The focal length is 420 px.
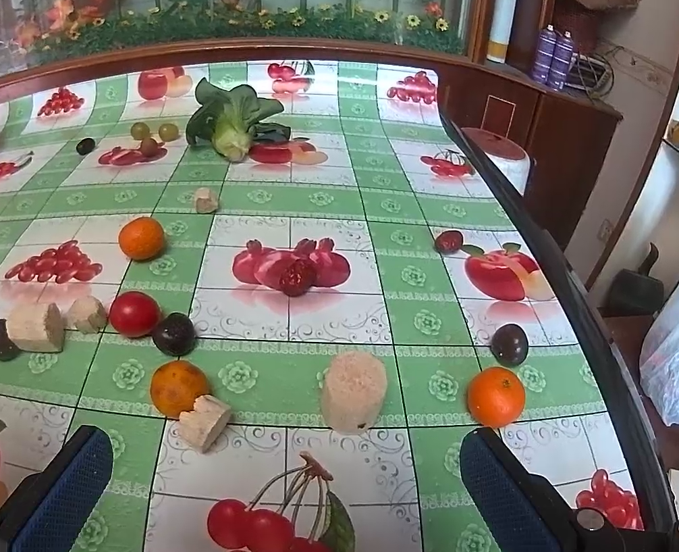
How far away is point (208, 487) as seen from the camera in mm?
179

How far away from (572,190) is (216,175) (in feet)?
4.921

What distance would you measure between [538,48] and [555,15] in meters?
0.176

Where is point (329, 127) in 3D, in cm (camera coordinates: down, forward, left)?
(-20.2, 53.9, 0.9)

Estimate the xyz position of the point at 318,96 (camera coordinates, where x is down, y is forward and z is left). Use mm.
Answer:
(-268, 581, 24)

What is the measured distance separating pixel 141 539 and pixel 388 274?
0.808ft

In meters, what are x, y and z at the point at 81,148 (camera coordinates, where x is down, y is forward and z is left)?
(-0.170, 0.435, 0.320)

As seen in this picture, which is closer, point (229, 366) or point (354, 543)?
point (354, 543)

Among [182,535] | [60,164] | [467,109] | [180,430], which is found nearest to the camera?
[182,535]

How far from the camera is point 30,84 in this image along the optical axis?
101.7 centimetres

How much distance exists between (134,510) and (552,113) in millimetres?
1520

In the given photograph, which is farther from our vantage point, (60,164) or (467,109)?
(467,109)

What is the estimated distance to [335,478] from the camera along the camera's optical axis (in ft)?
0.633

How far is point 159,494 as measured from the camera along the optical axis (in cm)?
17.0

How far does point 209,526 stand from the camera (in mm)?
164

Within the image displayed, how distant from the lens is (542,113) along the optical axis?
1.223 metres

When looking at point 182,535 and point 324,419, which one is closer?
point 182,535

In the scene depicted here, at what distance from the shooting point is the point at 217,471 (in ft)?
0.611

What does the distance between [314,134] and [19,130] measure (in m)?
0.505

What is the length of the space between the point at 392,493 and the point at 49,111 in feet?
2.401

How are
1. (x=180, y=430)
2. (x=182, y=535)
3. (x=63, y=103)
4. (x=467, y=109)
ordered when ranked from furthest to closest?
(x=467, y=109)
(x=63, y=103)
(x=180, y=430)
(x=182, y=535)

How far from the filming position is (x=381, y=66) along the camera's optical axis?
574mm

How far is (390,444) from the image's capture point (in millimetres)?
212
